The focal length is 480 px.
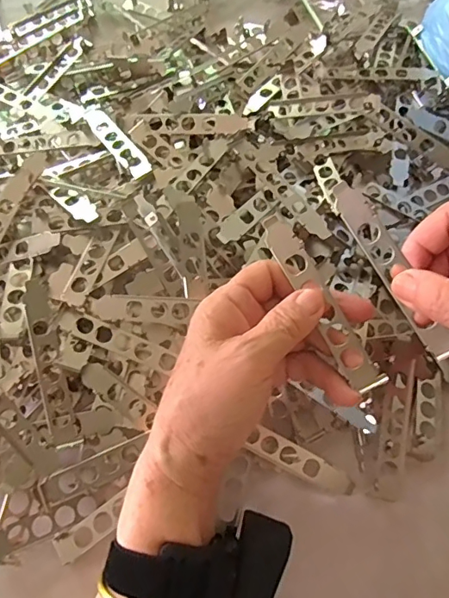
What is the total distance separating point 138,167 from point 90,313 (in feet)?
0.415

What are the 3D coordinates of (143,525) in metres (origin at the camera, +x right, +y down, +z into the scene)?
(-0.044, 0.122, 0.263)

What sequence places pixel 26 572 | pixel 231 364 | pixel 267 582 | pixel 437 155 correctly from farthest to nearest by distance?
pixel 437 155, pixel 26 572, pixel 267 582, pixel 231 364

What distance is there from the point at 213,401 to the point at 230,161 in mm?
238

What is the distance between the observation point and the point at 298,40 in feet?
1.636

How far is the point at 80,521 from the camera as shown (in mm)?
333

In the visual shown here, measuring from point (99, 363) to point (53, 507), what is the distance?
10.1 cm

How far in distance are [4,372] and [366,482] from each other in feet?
0.892

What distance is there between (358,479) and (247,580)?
11.5cm

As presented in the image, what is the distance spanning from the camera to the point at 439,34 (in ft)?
1.527

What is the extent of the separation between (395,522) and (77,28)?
0.579 m

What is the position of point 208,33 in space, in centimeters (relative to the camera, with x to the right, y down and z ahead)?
(-1.9, -30.4, 54.1)

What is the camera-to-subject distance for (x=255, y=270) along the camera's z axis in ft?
0.996

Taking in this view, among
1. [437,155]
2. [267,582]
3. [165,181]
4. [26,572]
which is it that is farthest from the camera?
[437,155]

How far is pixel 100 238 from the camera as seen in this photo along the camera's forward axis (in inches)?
15.16

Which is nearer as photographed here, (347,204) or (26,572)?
(347,204)

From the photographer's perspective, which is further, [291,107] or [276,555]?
[291,107]

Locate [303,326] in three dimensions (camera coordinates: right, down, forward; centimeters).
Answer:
(4.6, 1.6, 28.4)

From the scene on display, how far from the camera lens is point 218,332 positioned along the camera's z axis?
0.279 metres

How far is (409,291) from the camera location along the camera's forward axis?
0.280 metres

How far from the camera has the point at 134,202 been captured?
361 mm

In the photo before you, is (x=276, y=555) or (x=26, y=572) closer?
(x=276, y=555)

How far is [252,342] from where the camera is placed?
0.266m
